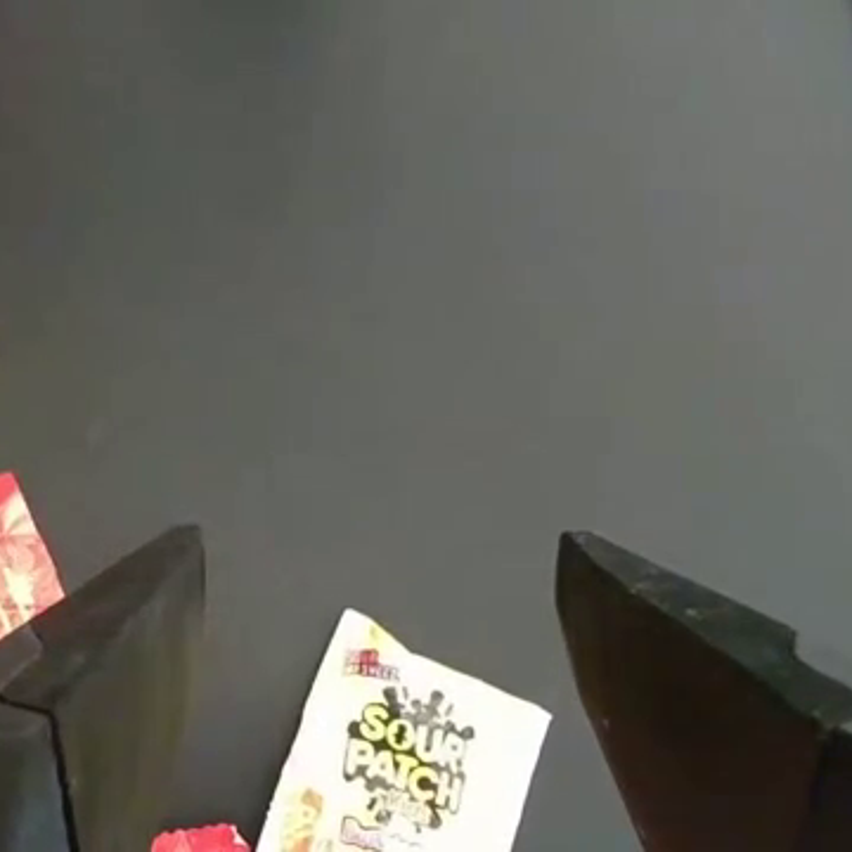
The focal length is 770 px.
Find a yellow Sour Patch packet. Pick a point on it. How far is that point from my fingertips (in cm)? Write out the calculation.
Where the fingertips would meet: pixel (394, 560), depth ~ 10.9 cm
Yellow Sour Patch packet: pixel (401, 763), depth ~ 23.2 cm
Forward = object depth - fingertip depth = 23.2 - 10.9 = 12.3 cm
Right of the fingertips ~ 1.4 cm
Down from the fingertips ~ 8.2 cm
Total distance = sqrt(forward**2 + right**2 + down**2) = sqrt(12.3**2 + 1.4**2 + 8.2**2) = 14.8 cm
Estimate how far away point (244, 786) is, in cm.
22.9
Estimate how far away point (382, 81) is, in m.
0.36
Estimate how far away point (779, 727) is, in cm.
6.1
